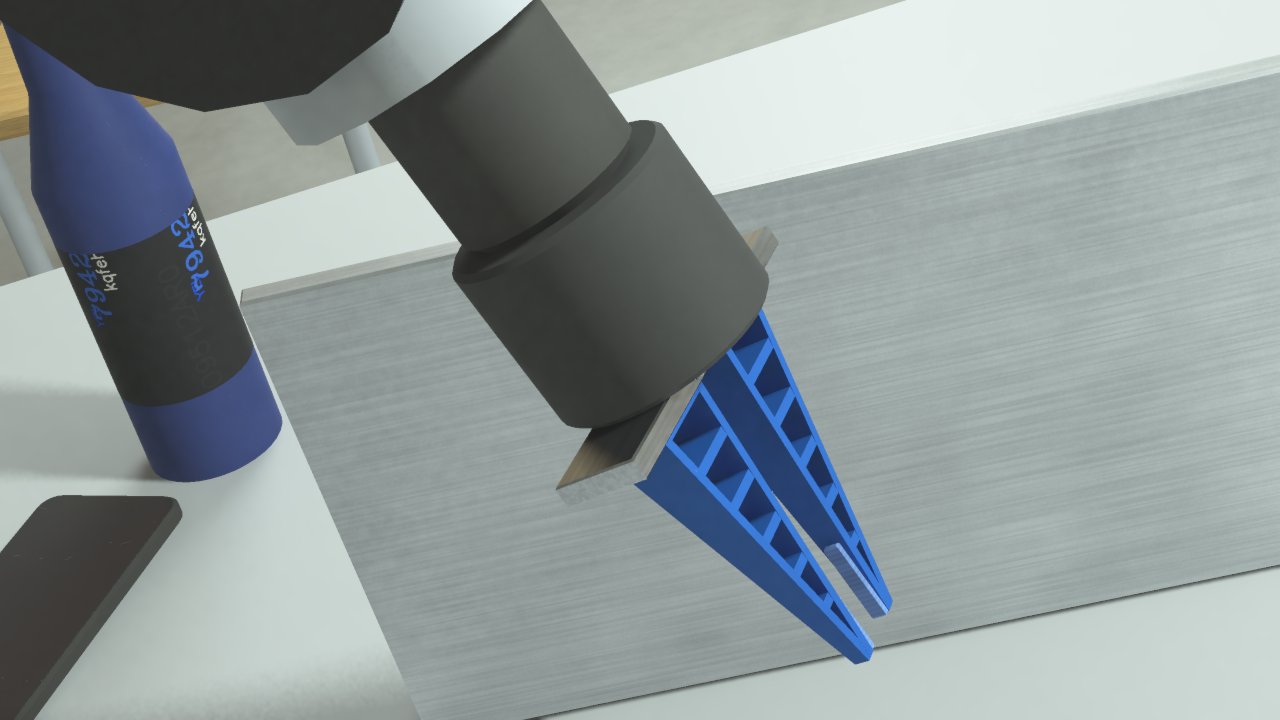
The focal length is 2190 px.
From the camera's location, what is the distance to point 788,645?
0.735 m

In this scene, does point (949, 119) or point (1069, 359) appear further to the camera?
point (949, 119)

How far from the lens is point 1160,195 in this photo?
0.629m

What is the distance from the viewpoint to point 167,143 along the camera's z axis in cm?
87.8

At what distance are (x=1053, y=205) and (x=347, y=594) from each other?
33.9cm

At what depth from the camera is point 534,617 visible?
720 millimetres

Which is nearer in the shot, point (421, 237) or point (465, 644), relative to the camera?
point (465, 644)

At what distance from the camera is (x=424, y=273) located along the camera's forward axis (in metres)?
0.629

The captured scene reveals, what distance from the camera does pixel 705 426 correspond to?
0.520m

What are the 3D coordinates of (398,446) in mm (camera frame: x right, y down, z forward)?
(-74, 26, 670)

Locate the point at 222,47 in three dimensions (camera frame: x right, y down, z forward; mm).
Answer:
(-85, -64, 445)

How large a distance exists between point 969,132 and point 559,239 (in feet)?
0.582

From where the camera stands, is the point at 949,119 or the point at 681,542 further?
the point at 949,119

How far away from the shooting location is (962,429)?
680 mm

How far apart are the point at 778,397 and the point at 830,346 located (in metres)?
0.112

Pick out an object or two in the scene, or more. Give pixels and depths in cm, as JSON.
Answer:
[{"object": "laptop", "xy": [937, 364], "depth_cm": 66.3}]

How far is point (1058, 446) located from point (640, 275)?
24.4 centimetres

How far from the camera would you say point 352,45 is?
1.449 feet
